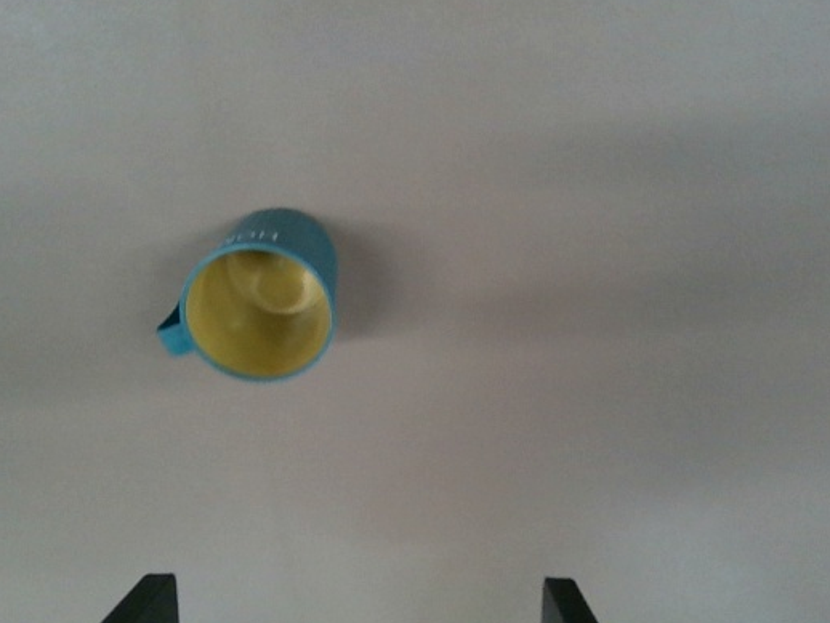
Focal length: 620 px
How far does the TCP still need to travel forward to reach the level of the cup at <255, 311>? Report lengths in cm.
27.8
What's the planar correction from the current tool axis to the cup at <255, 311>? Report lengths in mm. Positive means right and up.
[-92, 66]
